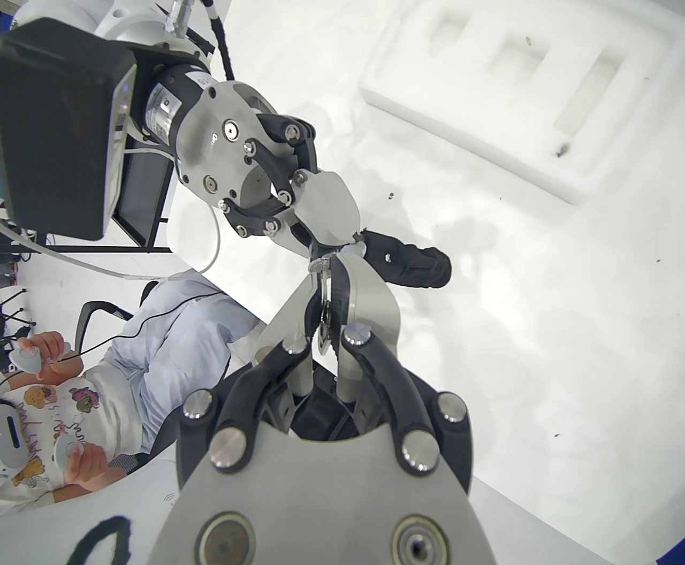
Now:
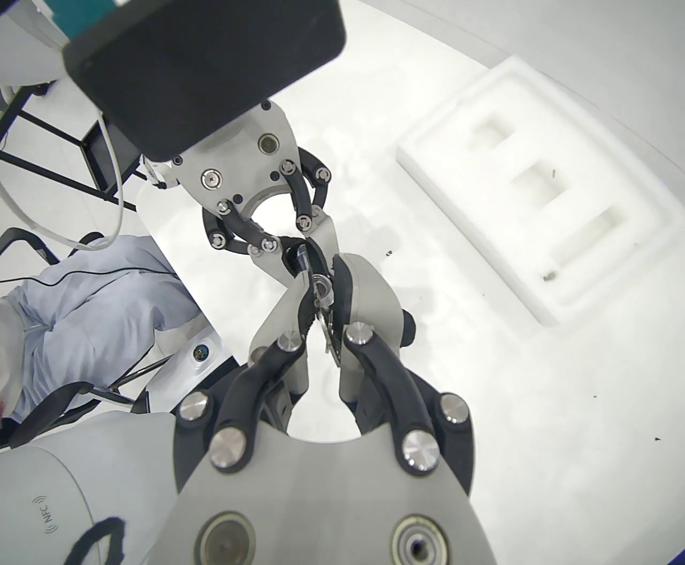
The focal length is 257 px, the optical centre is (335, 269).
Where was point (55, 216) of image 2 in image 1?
[119, 283]
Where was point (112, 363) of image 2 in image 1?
[203, 381]
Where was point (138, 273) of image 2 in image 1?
[195, 301]
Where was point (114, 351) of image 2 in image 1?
[201, 370]
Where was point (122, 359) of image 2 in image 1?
[210, 375]
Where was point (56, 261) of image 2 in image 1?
[131, 315]
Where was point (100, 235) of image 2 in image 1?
[156, 282]
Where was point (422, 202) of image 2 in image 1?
[406, 132]
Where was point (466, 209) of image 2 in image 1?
[448, 118]
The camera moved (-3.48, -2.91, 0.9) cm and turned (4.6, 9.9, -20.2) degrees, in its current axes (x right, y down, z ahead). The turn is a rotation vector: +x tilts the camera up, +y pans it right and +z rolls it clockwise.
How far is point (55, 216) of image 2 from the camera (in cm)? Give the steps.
Match in image 1: (119, 283)
Lens distortion: too large to triangulate
Estimated depth ≈ 142.3 cm
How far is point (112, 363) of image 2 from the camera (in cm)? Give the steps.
Match in image 1: (203, 381)
Lens distortion: too large to triangulate
Estimated depth ≈ 60.5 cm
